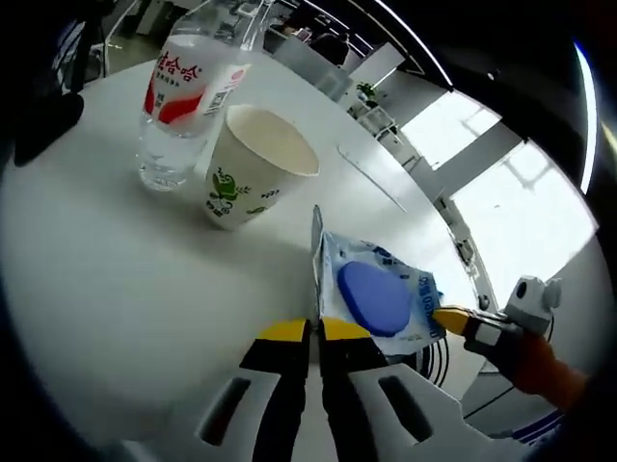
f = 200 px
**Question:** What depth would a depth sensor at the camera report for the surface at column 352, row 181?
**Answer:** From the lens, the surface at column 352, row 181 is about 39.7 centimeters away.

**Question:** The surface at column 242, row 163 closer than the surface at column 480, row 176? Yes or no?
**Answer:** Yes.

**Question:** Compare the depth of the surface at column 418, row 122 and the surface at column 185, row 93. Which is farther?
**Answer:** In this photo, of the surface at column 418, row 122 and the surface at column 185, row 93, the more distant one is the surface at column 418, row 122.

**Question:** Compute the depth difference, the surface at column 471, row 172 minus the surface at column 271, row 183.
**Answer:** From the camera, the surface at column 471, row 172 is more distant than the surface at column 271, row 183 by 217.9 centimeters.

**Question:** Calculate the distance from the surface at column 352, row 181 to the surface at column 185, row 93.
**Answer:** The actual distance between the surface at column 352, row 181 and the surface at column 185, row 93 is close to 35.6 centimeters.

